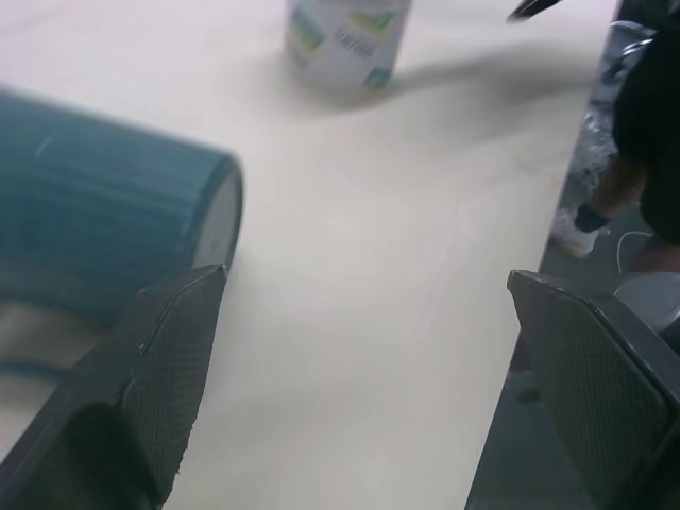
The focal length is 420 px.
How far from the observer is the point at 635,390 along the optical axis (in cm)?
6.0

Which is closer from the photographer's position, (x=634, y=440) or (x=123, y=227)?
(x=634, y=440)

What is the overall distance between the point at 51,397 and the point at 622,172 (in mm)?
1231

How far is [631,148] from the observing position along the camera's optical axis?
0.900 m

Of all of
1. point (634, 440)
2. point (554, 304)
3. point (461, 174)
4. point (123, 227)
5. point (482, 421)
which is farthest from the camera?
point (461, 174)

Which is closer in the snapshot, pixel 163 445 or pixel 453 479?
pixel 163 445

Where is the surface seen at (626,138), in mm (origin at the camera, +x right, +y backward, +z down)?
(624, -897, -257)

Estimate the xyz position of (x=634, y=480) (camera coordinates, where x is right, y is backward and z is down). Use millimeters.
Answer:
(43, -61, 33)

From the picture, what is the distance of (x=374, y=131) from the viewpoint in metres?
0.274

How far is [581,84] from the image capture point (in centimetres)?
35.9

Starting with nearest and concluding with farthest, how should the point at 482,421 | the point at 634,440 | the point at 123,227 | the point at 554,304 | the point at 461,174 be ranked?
the point at 634,440, the point at 554,304, the point at 123,227, the point at 482,421, the point at 461,174

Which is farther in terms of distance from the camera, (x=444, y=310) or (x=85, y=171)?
(x=444, y=310)

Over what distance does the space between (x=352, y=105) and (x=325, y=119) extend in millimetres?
25

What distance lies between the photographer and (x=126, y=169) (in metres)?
0.134

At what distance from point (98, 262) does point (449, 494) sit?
14.5 centimetres

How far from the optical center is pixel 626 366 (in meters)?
0.062

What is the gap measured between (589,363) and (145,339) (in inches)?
2.84

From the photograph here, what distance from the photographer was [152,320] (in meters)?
0.067

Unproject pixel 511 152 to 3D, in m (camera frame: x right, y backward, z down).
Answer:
(0.118, -0.285, -0.072)

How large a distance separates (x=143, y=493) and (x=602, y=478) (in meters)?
0.073

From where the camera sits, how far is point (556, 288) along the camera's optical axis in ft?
0.268

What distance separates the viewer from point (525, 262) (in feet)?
0.742

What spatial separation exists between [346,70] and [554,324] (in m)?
0.256
